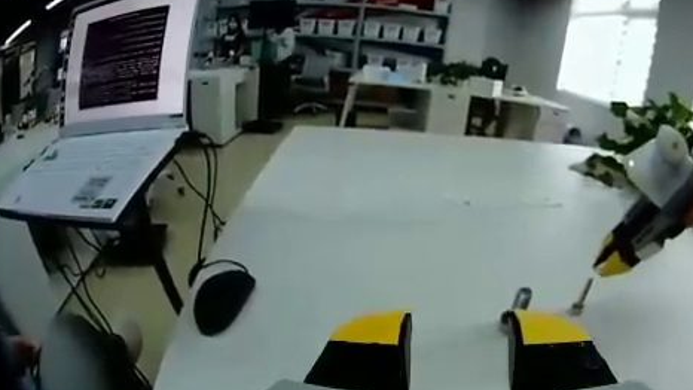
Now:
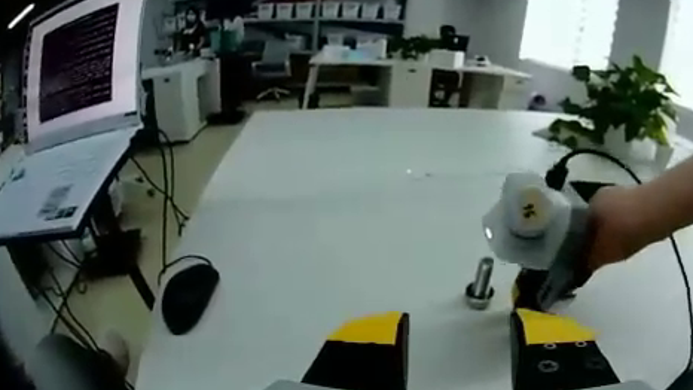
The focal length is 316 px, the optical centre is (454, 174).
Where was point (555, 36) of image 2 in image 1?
[593, 69]
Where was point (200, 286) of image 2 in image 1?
[234, 291]
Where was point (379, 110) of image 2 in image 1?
[417, 134]
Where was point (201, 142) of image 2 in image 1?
[236, 148]
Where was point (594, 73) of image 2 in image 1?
[631, 110]
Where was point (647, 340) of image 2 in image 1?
[667, 374]
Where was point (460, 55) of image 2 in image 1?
[498, 84]
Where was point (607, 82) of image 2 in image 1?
[644, 119]
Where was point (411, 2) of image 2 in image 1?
[451, 27]
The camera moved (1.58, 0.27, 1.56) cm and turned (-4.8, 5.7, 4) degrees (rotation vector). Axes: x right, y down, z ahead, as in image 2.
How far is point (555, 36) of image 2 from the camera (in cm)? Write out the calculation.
Same point in image 1: (593, 69)
Lens distortion: too large to triangulate
Depth ≈ 369.6 cm
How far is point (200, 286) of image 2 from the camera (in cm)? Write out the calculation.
Same point in image 1: (234, 291)
Lens distortion: too large to triangulate
Depth ≈ 27.6 cm
